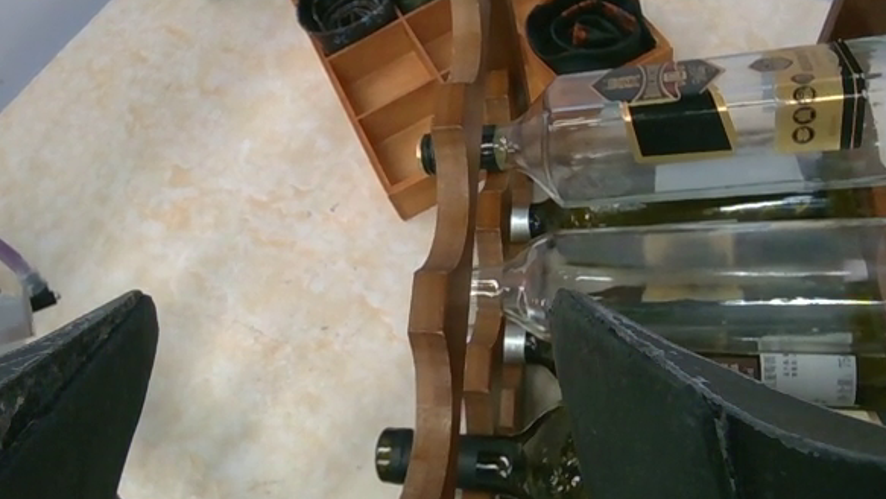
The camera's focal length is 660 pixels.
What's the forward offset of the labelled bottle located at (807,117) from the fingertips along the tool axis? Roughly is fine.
Still 16 centimeters.
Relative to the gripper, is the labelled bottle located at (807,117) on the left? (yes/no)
No
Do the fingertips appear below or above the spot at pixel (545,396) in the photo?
In the photo, the fingertips are above the spot at pixel (545,396).
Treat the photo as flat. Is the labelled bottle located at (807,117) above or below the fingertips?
The labelled bottle located at (807,117) appears above the fingertips in the photo.
